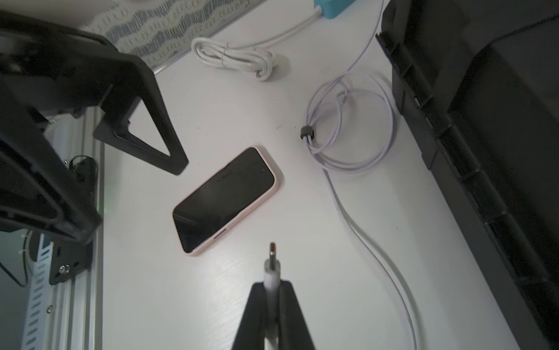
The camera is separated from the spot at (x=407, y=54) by 20.8 cm.
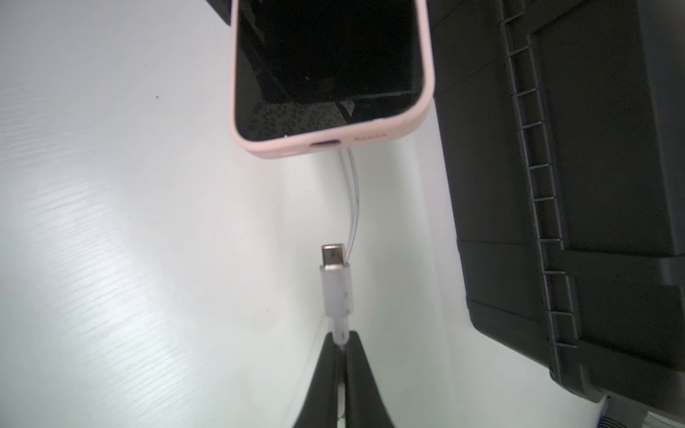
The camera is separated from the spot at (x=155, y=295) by 17.8 cm.
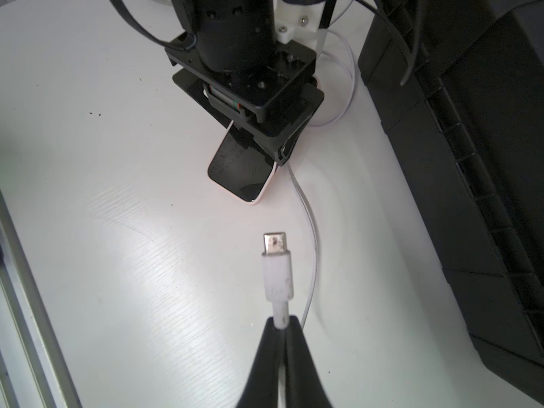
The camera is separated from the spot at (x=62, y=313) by 26.1 cm.
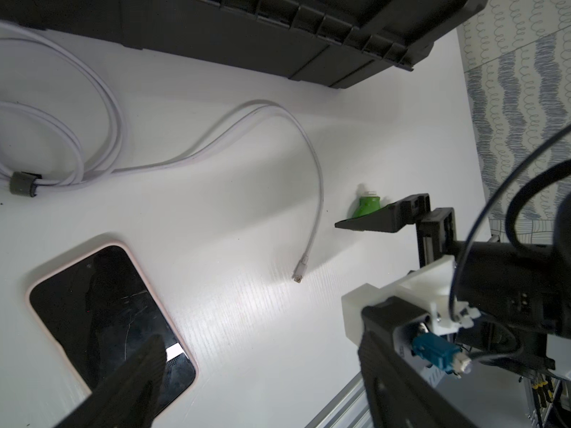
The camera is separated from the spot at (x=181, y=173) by 22.8 cm.
